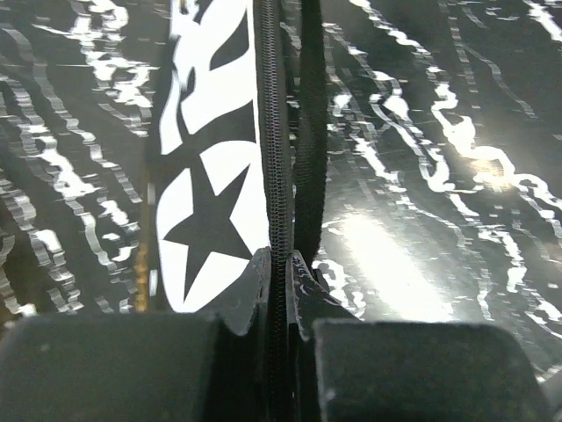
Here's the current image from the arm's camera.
**I'd like the distance from the camera to the point at (x=511, y=303). Measure in inches.**
From the viewpoint of this photo, the point at (x=511, y=303) is 11.2 in away.

**If you measured straight from the point at (x=357, y=84) to the point at (x=346, y=24) with a ruler, what would you get? Measure in inches.**
A string stretched from the point at (x=357, y=84) to the point at (x=346, y=24) would measure 2.3 in.

**What's the camera's distance to the point at (x=357, y=84)? Measure in inches.**
Measured from the camera, the point at (x=357, y=84) is 12.1 in away.

**From where this photo was taken, how far away is the point at (x=349, y=22)? Measure in inches.**
Measured from the camera, the point at (x=349, y=22) is 12.2 in away.

**How far is it from the point at (x=482, y=110) over to the point at (x=119, y=128)? Measure in inches.**
In the real scene, the point at (x=482, y=110) and the point at (x=119, y=128) are separated by 13.0 in, point to point.

**From this vantage point, how far off is the point at (x=371, y=256)? Measure in inches.**
The estimated depth of the point at (x=371, y=256) from the camera is 11.7 in.

**From where this photo was taken, how far away is the point at (x=346, y=24)? Measure in inches.**
The camera is separated from the point at (x=346, y=24) by 12.2 in.

**Distance from camera to the point at (x=482, y=110): does it exceed 20 in? Reply YES or NO.**
NO

